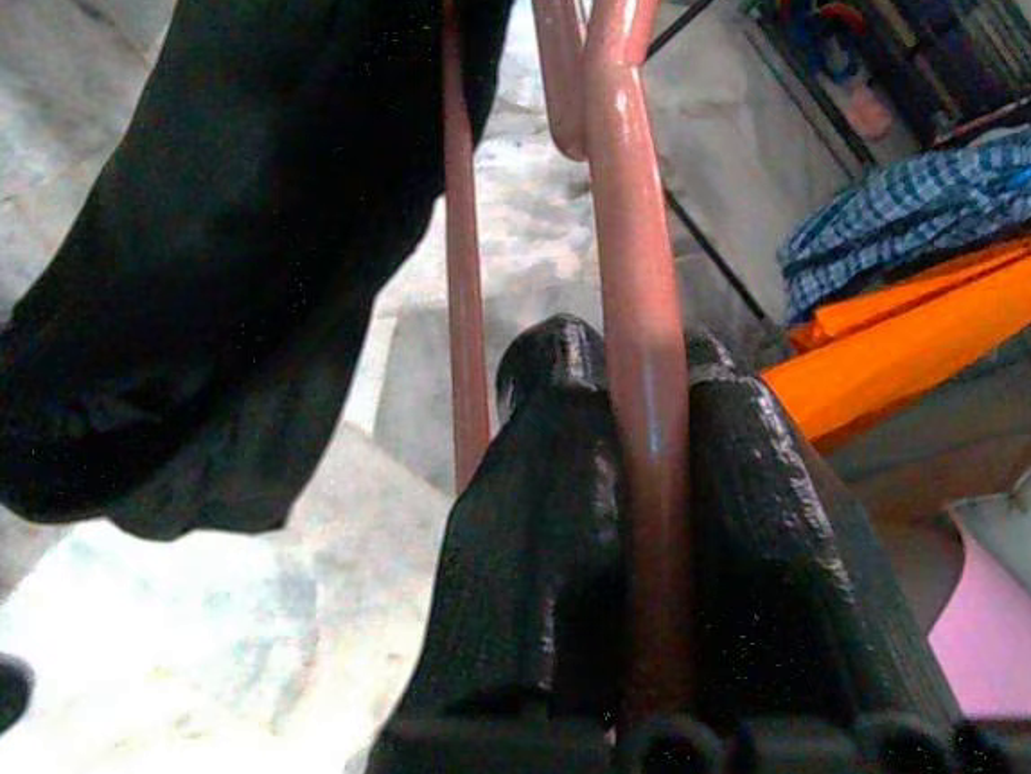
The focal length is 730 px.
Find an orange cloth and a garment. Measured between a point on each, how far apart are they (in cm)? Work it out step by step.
Orange cloth: pixel (884, 347), depth ≈ 68.0 cm
Garment: pixel (936, 203), depth ≈ 62.8 cm
Gap in the image plane ≈ 12.7 cm
Depth gap = 68.0 − 62.8 = 5.2 cm
Distance = √(gap in the image plane² + depth gap²) = √(12.7² + 5.2²) = 13.7 cm
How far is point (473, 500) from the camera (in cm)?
6.3
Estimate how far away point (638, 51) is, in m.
0.083
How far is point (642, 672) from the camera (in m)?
0.064
